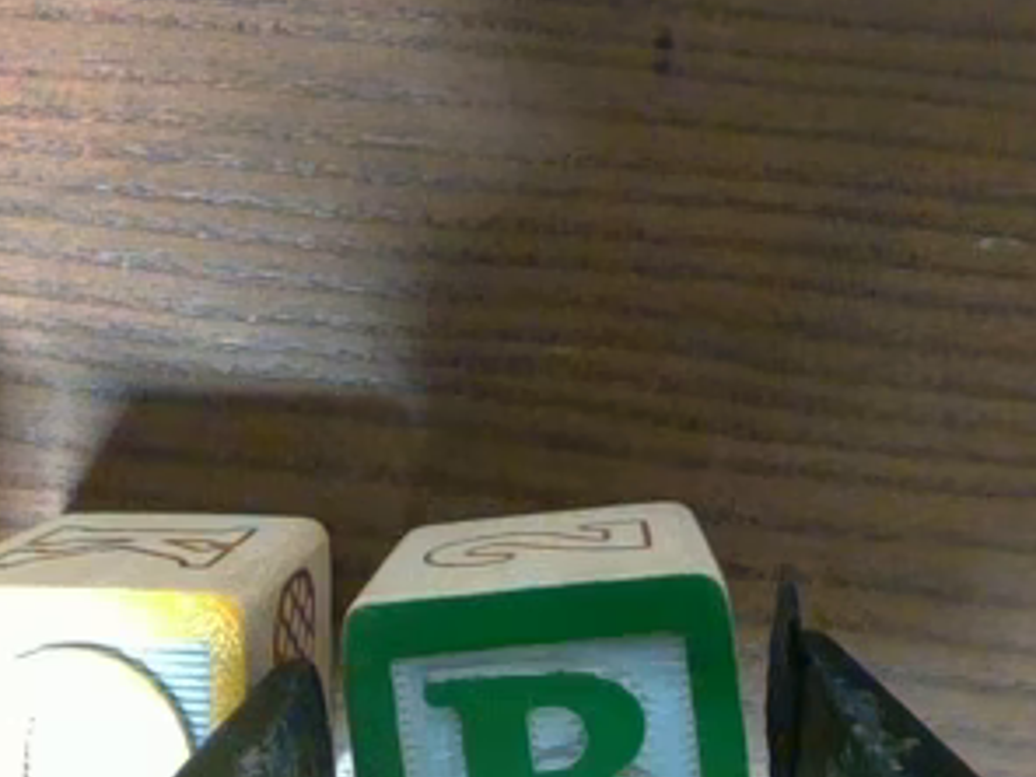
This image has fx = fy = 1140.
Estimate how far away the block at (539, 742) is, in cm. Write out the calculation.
Actual span ≈ 2.9 cm
Edges: (353, 763), (740, 721)
Span in pixels = √((740 - 353)² + (763 - 721)²) = 389 px
Distance from the camera = focal length · actual span / span in pixels = 1140 · 2.9 / 389 = 8.5 cm
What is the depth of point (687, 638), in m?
0.08
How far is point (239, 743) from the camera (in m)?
0.08
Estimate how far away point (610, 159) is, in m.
0.12
